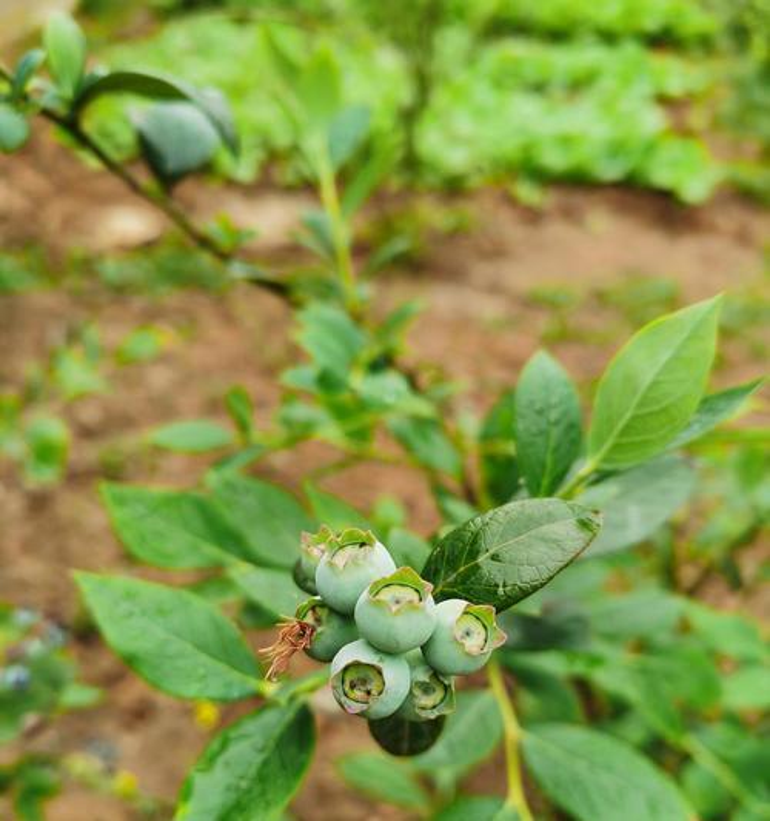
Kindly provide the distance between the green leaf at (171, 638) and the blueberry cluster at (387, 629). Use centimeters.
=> About 7.3 centimeters.
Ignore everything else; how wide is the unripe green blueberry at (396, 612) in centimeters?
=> About 1.2 centimeters.
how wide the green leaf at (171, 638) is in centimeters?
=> About 1.9 centimeters.
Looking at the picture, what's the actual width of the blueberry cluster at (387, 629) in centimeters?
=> About 3.2 centimeters.
